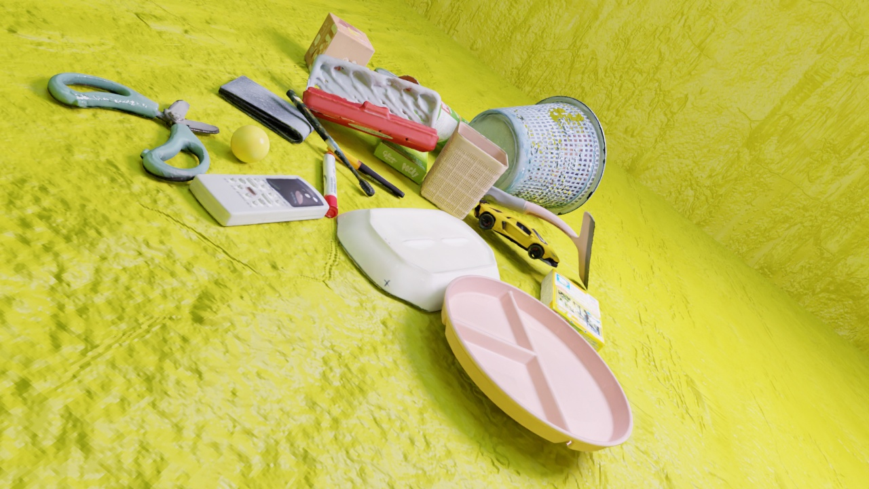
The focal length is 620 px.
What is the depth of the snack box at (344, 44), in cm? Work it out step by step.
Edges: (340, 18), (310, 69)
Physical size: about 10.5 cm
Size in the image = sqrt((340 - 310)^2 + (69 - 18)^2) = 59 px
Depth = focal length * physical size / size in the image = 620 * 10.5 / 59 = 110.3 cm
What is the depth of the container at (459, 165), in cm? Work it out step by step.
Edges: (487, 138), (438, 208)
Physical size: about 12.7 cm
Size in the image = sqrt((487 - 438)^2 + (208 - 138)^2) = 85 px
Depth = focal length * physical size / size in the image = 620 * 12.7 / 85 = 92.6 cm
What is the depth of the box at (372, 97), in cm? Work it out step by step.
Edges: (302, 92), (437, 138)
Physical size: about 20.7 cm
Size in the image = sqrt((437 - 302)^2 + (138 - 92)^2) = 143 px
Depth = focal length * physical size / size in the image = 620 * 20.7 / 143 = 89.7 cm
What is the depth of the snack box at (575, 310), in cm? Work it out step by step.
Edges: (541, 284), (603, 339)
Physical size: about 11.6 cm
Size in the image = sqrt((603 - 541)^2 + (339 - 284)^2) = 83 px
Depth = focal length * physical size / size in the image = 620 * 11.6 / 83 = 86.7 cm
